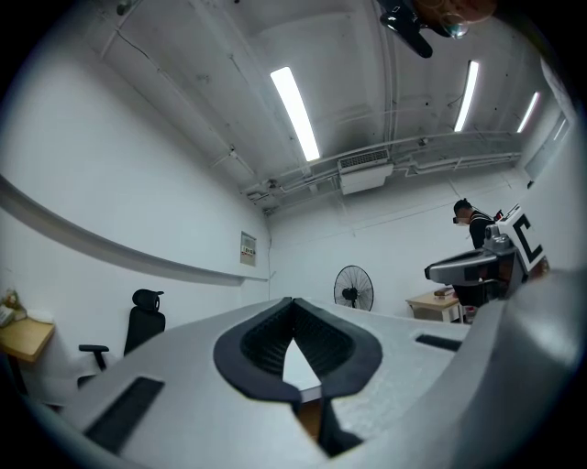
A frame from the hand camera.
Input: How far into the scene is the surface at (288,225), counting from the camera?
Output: Maybe 123.4 in.
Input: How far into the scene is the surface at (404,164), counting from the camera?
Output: Maybe 78.1 in.
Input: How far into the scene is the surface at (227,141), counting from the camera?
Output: Maybe 64.8 in.
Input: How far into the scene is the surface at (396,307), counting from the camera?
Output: Maybe 72.4 in.
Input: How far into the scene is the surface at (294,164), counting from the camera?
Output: Maybe 97.4 in.
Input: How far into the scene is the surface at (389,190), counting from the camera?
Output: Maybe 99.6 in.
